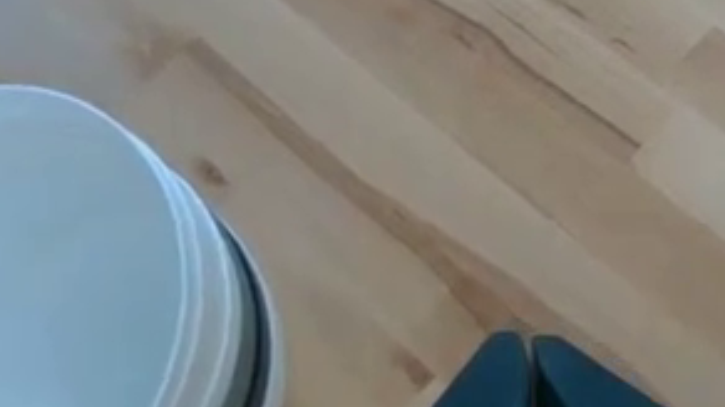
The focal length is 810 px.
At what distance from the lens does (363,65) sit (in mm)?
426

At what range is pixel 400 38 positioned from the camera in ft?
1.400

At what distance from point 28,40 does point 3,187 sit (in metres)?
0.208

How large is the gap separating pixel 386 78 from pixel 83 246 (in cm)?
18.3

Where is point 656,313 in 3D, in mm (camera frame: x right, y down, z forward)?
(131, 49, 345)

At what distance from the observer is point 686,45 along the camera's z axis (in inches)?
15.32

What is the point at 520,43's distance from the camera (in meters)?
0.410

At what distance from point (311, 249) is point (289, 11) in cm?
13.8

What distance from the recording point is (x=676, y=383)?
0.332 metres

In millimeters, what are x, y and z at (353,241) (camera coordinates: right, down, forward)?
(-3, 18, 390)

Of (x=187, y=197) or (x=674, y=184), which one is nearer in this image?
(x=187, y=197)

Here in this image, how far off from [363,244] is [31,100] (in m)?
0.161

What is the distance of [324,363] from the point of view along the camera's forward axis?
37.1 cm

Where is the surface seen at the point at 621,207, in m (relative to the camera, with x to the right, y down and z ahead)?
(0.121, 0.002, 0.367)

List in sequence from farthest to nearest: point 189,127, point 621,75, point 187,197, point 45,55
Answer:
point 45,55 > point 189,127 > point 621,75 > point 187,197

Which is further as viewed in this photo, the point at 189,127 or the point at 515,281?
the point at 189,127

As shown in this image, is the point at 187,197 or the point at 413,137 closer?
the point at 187,197

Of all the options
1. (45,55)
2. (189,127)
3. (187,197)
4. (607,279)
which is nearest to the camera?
(187,197)

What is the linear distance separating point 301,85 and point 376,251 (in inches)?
4.00

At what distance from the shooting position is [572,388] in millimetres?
86

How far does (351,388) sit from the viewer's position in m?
0.364

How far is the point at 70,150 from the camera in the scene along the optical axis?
0.942 ft

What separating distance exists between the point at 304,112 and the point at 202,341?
0.187 m
